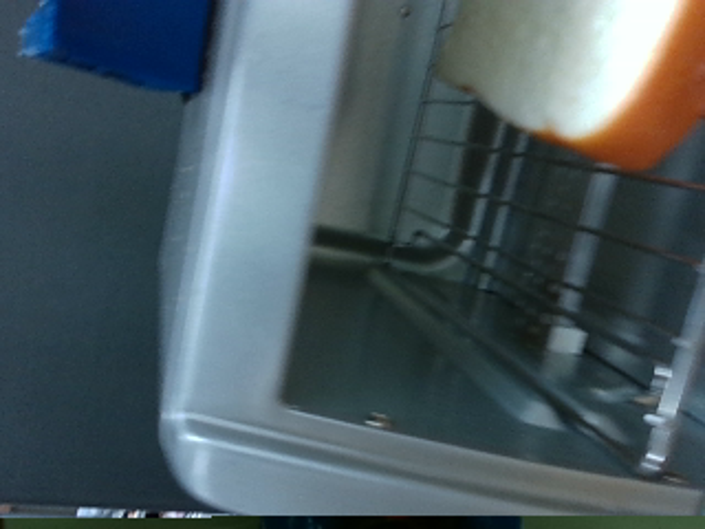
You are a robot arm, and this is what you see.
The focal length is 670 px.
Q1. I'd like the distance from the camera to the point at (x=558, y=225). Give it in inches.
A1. 11.0 in from the camera.

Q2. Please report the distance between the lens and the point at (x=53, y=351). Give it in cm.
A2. The camera is 58.6 cm from the point at (x=53, y=351).

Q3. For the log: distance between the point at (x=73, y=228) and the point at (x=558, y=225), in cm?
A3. I get 39.6 cm.

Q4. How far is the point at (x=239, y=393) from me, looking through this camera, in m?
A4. Estimated at 0.157 m.

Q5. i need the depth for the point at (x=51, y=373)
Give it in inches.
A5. I'd estimate 23.5 in.

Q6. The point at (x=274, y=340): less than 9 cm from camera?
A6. no

